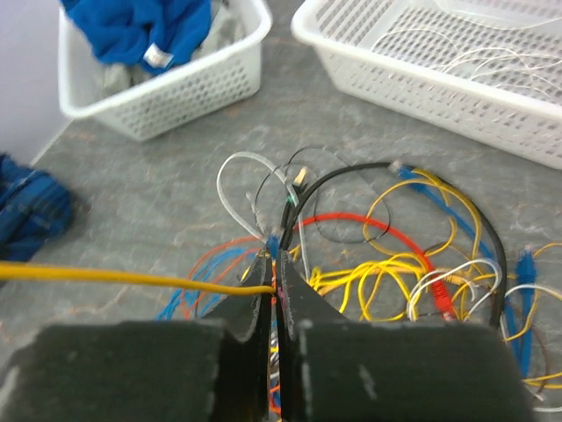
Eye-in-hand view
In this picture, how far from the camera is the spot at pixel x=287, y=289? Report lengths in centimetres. 9.8 cm
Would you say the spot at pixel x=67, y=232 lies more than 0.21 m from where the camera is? Yes
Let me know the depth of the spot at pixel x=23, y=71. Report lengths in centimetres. 53.6 cm
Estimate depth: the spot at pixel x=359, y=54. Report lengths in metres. 0.326 m
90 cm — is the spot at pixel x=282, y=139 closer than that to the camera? Yes
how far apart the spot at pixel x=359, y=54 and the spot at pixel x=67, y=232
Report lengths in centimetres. 41.2 cm
